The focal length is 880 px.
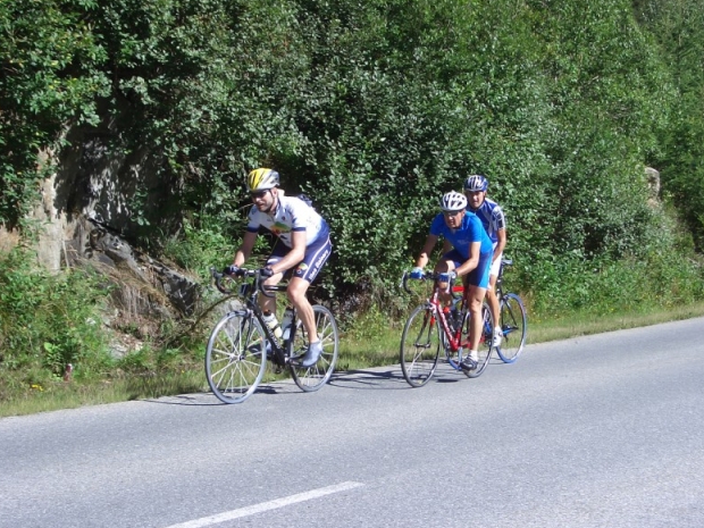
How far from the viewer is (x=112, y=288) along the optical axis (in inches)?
458

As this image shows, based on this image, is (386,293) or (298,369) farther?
(386,293)

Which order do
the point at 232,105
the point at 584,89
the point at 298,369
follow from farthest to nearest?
the point at 584,89
the point at 232,105
the point at 298,369

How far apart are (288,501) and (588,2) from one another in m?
19.2

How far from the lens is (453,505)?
536 centimetres

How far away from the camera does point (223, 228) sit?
528 inches

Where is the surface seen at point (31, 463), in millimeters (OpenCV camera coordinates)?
(-2259, 1407, 6191)

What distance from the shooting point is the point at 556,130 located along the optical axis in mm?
18189

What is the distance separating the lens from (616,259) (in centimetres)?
1984

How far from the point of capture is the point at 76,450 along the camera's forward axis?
21.6 feet

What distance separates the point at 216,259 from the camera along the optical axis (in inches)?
511

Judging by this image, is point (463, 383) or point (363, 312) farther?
point (363, 312)

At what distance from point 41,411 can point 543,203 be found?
37.9ft

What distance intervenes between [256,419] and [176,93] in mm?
5846

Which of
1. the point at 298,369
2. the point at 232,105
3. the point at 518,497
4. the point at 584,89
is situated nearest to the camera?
the point at 518,497

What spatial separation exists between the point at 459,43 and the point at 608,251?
6468 millimetres

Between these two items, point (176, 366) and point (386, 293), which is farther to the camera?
point (386, 293)

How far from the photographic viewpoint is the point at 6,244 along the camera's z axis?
10834 mm

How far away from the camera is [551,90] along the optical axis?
19.8m

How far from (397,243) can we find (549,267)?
481 cm

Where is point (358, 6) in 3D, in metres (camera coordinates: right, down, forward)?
(0.11, -4.37, 14.93)

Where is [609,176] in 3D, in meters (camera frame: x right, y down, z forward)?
(5.59, -1.90, 19.11)

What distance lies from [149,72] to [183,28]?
0.78 m
